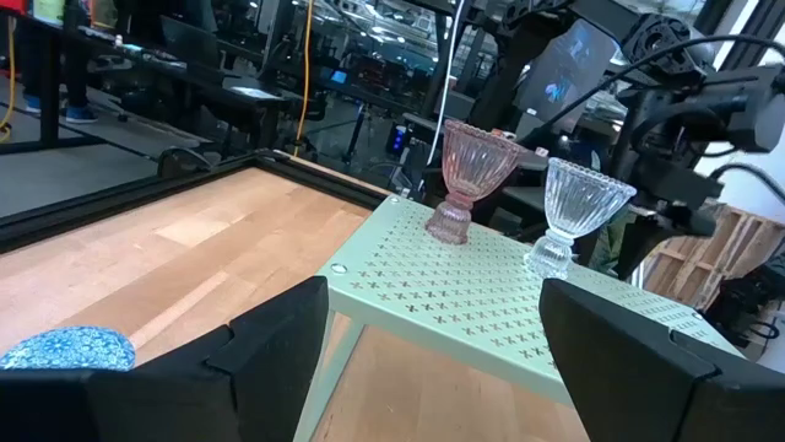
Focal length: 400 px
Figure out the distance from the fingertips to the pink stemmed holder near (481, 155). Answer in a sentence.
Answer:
It measures 205 mm.
